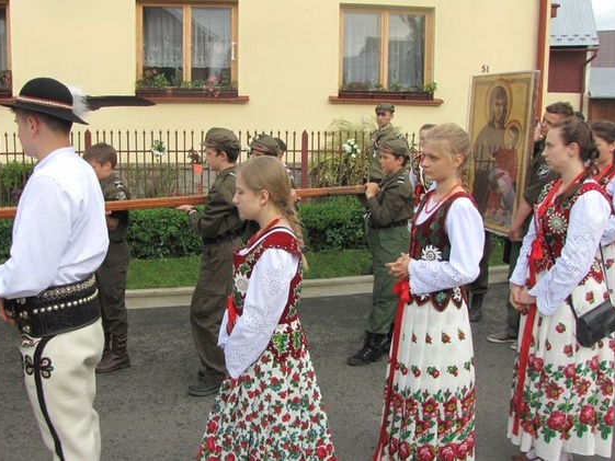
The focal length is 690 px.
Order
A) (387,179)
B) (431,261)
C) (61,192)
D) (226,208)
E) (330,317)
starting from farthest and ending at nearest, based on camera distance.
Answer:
(330,317) → (387,179) → (226,208) → (431,261) → (61,192)

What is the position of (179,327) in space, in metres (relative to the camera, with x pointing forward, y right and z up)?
(6.60, -1.24, -0.94)

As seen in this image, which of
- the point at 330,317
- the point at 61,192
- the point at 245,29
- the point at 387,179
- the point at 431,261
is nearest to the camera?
the point at 61,192

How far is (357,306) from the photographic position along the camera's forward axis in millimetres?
7511

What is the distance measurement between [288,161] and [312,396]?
863cm

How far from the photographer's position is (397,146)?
5371 millimetres

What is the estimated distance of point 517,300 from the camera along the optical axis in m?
3.85

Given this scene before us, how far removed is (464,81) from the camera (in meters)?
13.1

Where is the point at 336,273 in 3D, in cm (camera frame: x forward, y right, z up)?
(855, 35, -53)

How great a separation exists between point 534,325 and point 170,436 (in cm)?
231

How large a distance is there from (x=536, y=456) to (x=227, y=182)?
101 inches

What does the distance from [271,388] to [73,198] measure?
3.89 ft

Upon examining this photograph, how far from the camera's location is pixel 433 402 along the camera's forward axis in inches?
135

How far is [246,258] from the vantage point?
3.07m

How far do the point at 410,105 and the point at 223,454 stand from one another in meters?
10.5

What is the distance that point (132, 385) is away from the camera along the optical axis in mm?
5154

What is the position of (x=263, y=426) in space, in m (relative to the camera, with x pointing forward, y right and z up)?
(3.04, -0.19, -0.87)

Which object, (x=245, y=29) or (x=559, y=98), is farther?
(x=559, y=98)

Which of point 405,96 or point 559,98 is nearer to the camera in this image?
point 405,96

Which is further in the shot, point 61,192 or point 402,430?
point 402,430

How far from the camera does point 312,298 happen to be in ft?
25.7

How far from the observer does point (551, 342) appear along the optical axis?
368 centimetres

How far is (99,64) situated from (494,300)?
7.65 meters
